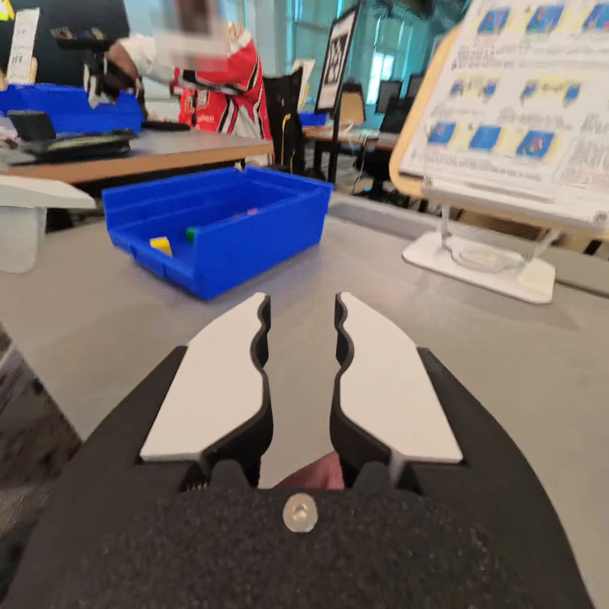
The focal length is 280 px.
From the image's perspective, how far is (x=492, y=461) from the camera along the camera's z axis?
0.059 meters

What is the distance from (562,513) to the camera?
191 mm

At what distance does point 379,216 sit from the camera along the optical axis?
0.686 meters

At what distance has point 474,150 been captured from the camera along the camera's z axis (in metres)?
0.388

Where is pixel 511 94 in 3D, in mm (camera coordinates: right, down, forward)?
(263, -264, 371)

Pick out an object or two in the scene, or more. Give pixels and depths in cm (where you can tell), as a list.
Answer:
- yellow cube [160,244]
- cube box [259,250]: 40.8 cm
- green cube [191,233]

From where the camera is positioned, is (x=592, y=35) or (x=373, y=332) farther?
(x=592, y=35)

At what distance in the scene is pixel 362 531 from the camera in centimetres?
4.5

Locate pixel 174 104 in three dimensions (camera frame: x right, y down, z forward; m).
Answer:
(-1.635, -2.525, 3.718)

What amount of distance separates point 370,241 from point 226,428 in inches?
21.47

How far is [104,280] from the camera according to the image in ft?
1.337

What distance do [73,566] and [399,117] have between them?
3480 millimetres

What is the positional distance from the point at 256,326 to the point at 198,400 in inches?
1.38

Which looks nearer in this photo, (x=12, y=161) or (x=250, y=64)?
(x=12, y=161)

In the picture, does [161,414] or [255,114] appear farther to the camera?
[255,114]

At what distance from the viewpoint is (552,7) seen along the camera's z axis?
1.177 feet

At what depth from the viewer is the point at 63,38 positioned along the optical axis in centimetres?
65.6

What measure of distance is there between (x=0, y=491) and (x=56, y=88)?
1.344 metres
